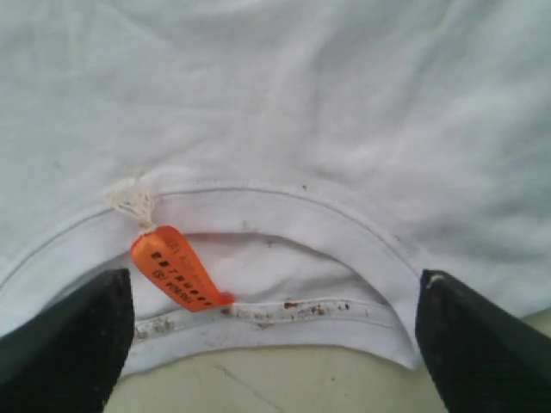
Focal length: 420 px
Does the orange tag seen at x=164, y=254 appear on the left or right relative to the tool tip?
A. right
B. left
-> B
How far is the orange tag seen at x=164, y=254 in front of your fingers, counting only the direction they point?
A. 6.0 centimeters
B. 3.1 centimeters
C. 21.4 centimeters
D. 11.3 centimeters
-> B
